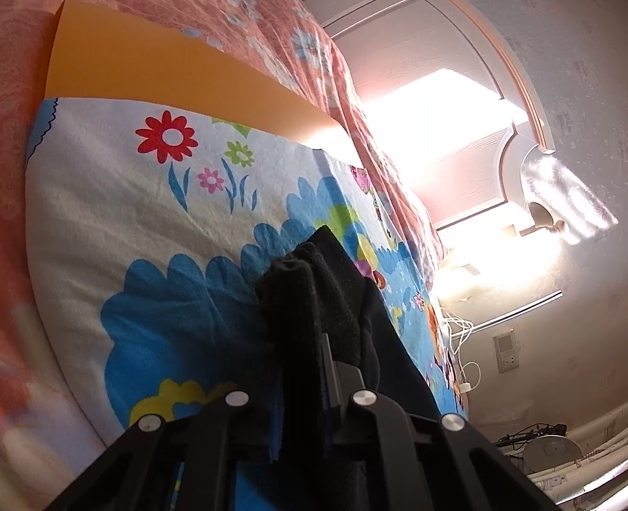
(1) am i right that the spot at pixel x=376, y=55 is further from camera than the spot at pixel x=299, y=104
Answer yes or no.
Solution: Yes
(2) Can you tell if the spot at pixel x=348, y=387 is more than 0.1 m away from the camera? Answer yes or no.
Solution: No
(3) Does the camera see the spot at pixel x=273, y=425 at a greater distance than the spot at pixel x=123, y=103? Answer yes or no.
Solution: No
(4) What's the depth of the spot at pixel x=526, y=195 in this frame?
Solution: 0.761 m
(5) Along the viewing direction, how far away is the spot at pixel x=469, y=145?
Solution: 0.809 m
